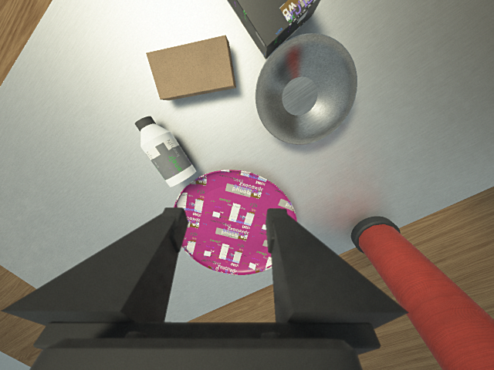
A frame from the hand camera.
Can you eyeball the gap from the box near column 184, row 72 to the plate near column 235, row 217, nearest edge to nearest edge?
0.134 m
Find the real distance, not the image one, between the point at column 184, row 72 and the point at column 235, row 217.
0.285 m
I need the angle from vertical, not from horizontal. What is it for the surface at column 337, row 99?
50 degrees
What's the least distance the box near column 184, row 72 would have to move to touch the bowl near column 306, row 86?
0.036 m
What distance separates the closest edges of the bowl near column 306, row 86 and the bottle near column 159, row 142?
0.150 m
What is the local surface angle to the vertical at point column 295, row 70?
57 degrees
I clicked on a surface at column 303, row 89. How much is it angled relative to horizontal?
0 degrees
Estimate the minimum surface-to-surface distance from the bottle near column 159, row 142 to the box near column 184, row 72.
0.034 m
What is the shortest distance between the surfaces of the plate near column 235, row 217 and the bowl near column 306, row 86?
0.079 m
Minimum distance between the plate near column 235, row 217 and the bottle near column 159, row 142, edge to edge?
0.012 m
